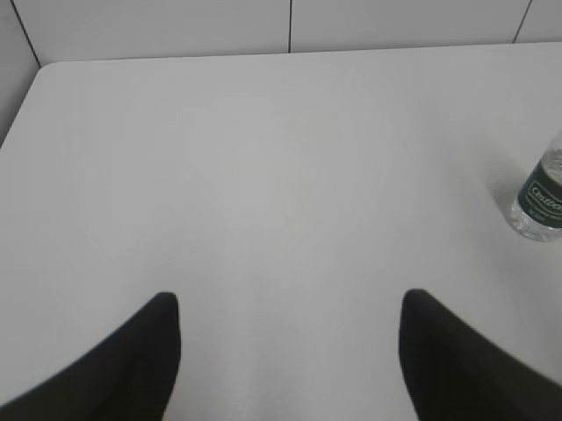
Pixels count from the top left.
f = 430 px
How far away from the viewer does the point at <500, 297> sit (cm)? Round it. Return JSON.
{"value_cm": 40}

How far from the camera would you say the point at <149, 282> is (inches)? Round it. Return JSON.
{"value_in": 16}

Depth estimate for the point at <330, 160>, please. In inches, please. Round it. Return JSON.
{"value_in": 21}

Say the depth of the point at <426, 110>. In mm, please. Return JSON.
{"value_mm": 605}

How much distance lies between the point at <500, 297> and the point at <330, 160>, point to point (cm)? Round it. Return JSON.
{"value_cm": 24}

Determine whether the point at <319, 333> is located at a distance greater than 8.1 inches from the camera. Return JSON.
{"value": true}

